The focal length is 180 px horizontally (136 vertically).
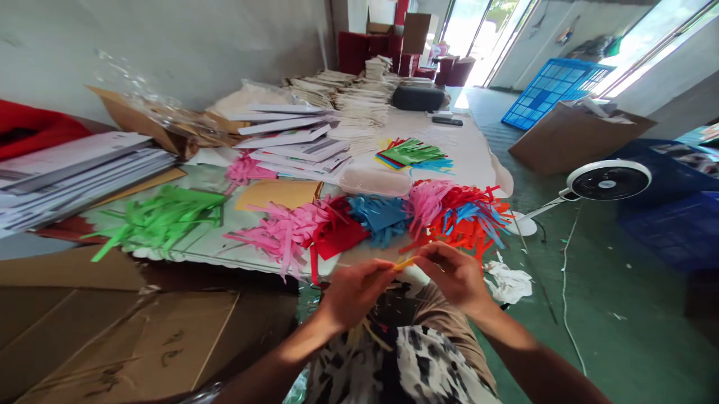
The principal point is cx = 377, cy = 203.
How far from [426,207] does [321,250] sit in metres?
0.28

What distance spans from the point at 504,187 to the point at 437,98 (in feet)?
2.76

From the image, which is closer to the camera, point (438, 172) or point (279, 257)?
point (279, 257)

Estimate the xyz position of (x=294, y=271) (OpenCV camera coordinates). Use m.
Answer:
(-0.161, 0.175, 0.342)

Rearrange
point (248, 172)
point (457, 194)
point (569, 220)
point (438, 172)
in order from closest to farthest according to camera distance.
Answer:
point (457, 194) → point (248, 172) → point (438, 172) → point (569, 220)

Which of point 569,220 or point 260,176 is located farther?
point 569,220

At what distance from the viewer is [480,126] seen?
112.22 inches

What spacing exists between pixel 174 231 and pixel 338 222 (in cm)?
34.8

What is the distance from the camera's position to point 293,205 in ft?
1.43

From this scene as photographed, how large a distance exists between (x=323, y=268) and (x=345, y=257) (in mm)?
52

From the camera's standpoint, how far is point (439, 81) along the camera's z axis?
5.460 ft

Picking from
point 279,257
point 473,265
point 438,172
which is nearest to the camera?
point 473,265

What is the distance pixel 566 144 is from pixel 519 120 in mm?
1559

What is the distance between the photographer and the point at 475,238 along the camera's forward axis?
40.5 cm

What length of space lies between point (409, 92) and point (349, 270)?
1209 mm

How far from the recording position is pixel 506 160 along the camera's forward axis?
2.22 metres

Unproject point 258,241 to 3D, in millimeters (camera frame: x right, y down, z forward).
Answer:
(-256, 109, 379)

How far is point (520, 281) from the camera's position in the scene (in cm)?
35.0

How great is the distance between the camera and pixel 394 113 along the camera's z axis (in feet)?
3.19

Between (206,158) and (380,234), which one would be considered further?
(206,158)

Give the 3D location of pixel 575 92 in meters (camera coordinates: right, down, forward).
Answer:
(2.585, -1.910, 2.304)

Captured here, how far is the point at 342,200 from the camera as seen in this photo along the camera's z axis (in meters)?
0.46

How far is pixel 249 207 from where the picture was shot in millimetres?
421
